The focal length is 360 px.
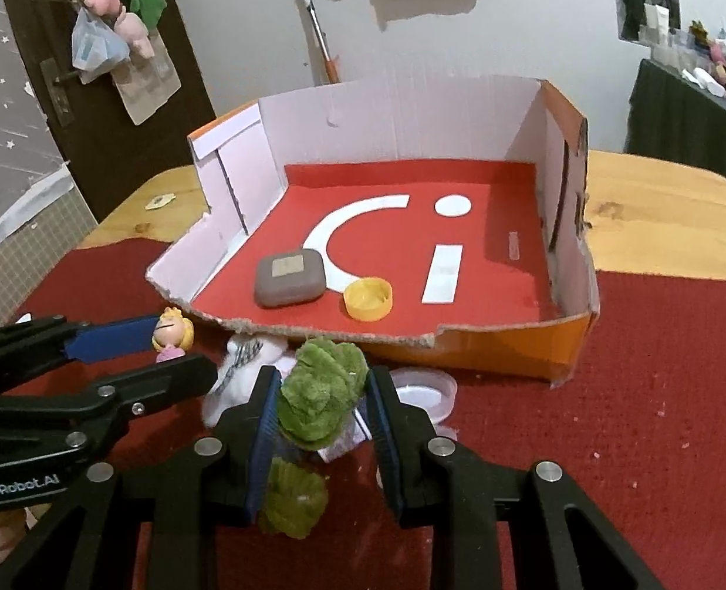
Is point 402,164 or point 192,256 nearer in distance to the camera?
point 192,256

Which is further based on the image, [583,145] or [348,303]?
[348,303]

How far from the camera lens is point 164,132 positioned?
1201 mm

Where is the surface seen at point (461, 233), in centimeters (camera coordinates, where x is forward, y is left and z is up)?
(27.4, -7.8, 4.7)

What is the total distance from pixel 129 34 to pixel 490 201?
1.299 metres

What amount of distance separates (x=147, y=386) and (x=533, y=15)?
4.563 ft

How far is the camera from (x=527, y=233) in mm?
259

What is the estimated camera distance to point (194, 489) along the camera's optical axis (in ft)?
0.198

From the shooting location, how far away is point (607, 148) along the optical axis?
1.096 meters

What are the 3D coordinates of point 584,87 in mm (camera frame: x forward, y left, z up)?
(966, -828, 726)

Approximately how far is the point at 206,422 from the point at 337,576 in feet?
0.340

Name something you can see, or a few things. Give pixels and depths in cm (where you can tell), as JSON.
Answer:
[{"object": "green plush toy", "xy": [321, 398], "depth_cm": 10.2}, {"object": "clear plastic lid", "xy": [427, 386]}, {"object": "case", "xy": [290, 277], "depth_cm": 23.3}, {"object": "box", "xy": [568, 204], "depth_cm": 20.2}, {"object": "cap", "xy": [368, 298], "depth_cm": 22.9}]

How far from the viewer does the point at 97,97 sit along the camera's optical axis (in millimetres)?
861

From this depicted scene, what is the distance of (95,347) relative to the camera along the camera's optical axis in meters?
0.141

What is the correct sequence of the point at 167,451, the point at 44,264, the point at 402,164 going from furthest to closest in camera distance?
the point at 44,264, the point at 402,164, the point at 167,451

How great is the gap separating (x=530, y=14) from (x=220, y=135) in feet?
3.984

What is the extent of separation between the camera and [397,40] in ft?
3.488

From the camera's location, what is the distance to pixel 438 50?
1.056 metres
